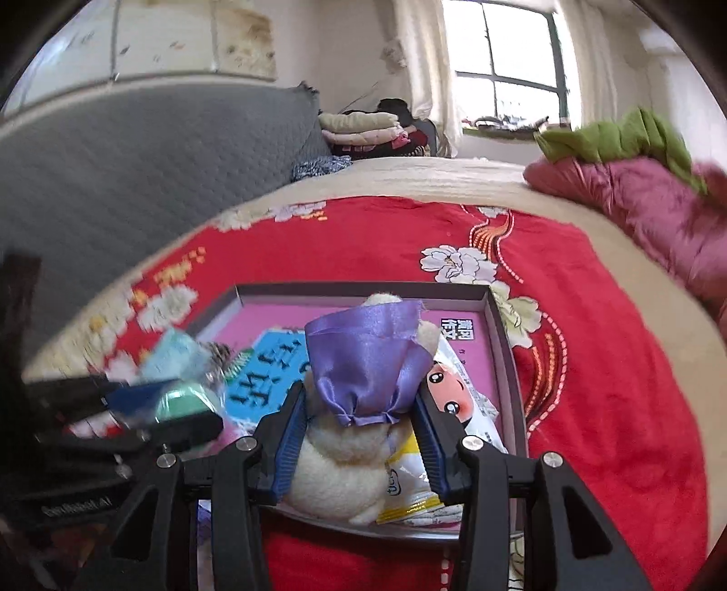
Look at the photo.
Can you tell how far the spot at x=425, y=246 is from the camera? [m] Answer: about 0.400 m
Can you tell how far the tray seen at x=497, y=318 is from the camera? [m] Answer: about 0.219 m
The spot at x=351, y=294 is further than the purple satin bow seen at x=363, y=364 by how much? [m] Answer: about 0.204 m
